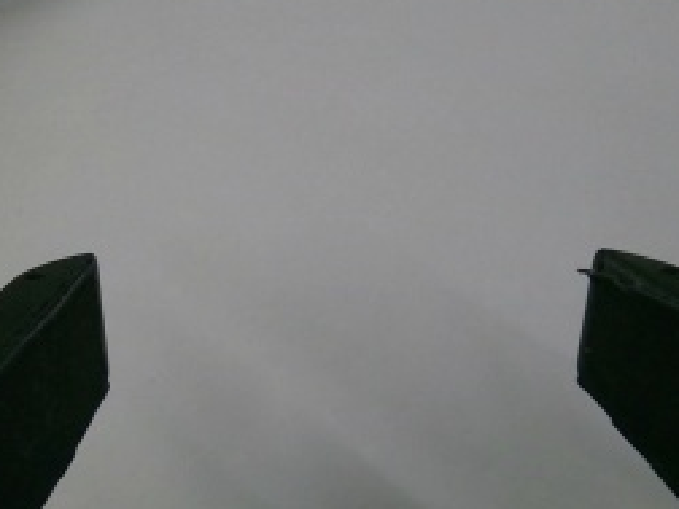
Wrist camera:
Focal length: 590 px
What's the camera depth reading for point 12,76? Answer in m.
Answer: 0.236
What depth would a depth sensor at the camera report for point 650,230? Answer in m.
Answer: 0.200
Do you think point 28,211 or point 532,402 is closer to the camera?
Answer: point 532,402
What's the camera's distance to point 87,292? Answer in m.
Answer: 0.084
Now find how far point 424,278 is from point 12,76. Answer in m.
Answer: 0.192
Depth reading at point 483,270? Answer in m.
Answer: 0.186
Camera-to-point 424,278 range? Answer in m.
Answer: 0.183
